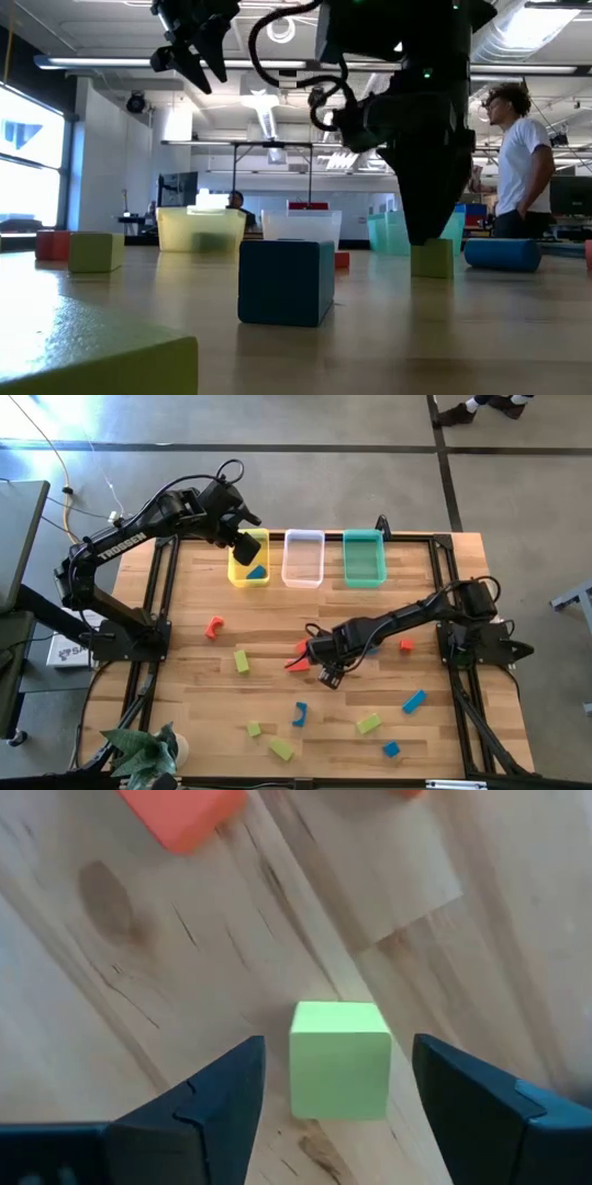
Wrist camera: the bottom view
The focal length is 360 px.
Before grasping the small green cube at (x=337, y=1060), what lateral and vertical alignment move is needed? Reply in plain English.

0.2 centimeters to the left and 0.0 centimeters down in the gripper frame.

